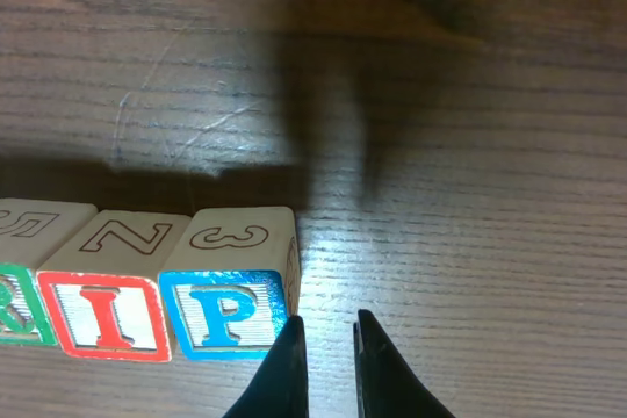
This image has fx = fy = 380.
How far the fingers are from the small pale wooden cube at pixel (7, 236)?
=> approx. 8.5 cm
Shift needed to aim at the block at pixel (229, 278), excluding any forward motion?
=> 2.1 cm to the left, 1.9 cm up
